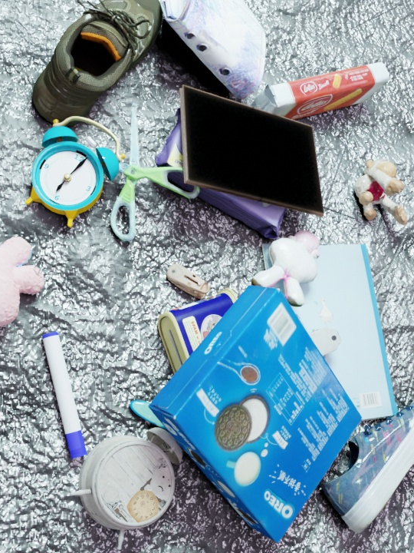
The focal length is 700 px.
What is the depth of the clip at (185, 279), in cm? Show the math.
Opposite edges: (167, 268), (207, 293)
True span ≈ 6.0 cm
Apparent span = √((207 − 167)² + (293 − 268)²) = 47 px
Distance from the camera = focal length × true span / apparent span = 700 × 6.0 / 47 = 89.4 cm
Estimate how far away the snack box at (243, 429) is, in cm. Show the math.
Opposite edges: (316, 345), (205, 477)
True span ≈ 20.2 cm
Apparent span = √((316 − 205)² + (477 − 345)²) = 172 px
Distance from the camera = focal length × true span / apparent span = 700 × 20.2 / 172 = 82.2 cm
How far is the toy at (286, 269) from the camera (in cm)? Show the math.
Opposite edges: (317, 236), (285, 297)
True span ≈ 9.2 cm
Apparent span = √((317 − 285)² + (297 − 236)²) = 69 px
Distance from the camera = focal length × true span / apparent span = 700 × 9.2 / 69 = 93.3 cm
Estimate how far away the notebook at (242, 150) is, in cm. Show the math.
Opposite edges: (181, 87), (322, 213)
True span ≈ 24.7 cm
Apparent span = √((322 − 181)² + (213 − 87)²) = 189 px
Distance from the camera = focal length × true span / apparent span = 700 × 24.7 / 189 = 91.5 cm
